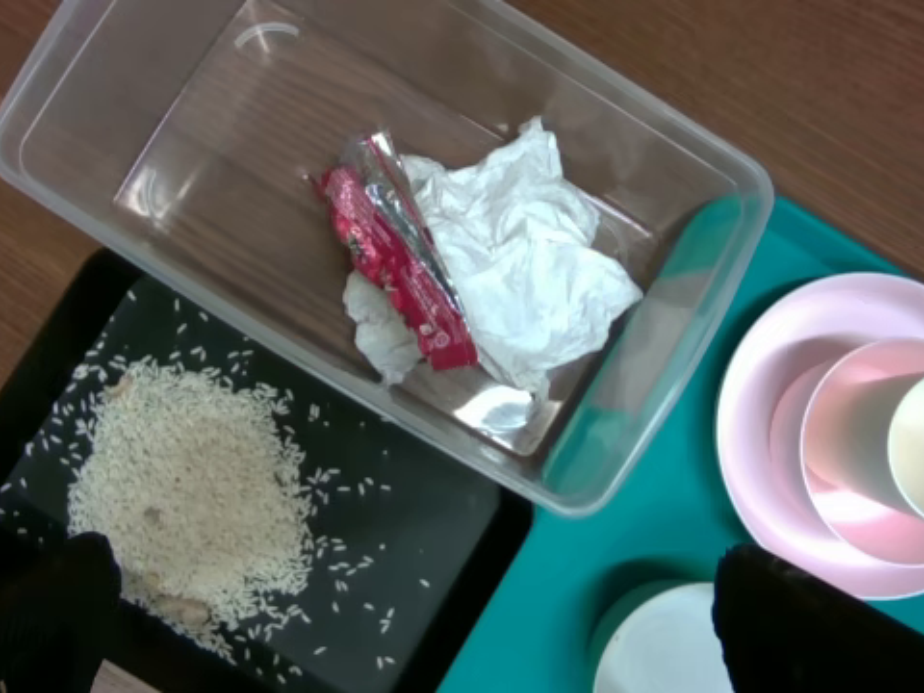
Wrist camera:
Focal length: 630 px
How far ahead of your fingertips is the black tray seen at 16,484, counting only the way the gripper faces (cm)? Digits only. 20.9
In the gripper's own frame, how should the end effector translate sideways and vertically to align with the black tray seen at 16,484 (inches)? left: 9.0, down: 5.9
